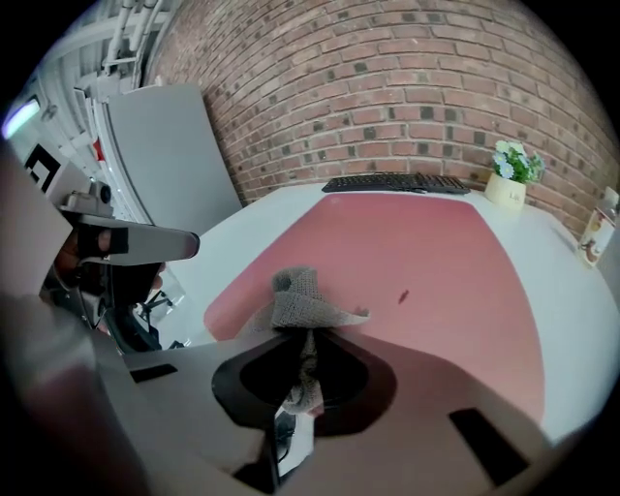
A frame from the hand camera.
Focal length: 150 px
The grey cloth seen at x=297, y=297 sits 10.4 centimetres from the camera.
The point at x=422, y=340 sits 9.5 centimetres from the camera.
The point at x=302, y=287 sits 11.2 centimetres from the camera.
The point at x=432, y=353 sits 9.8 centimetres from the camera.
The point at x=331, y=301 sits 15.0 centimetres from the camera.
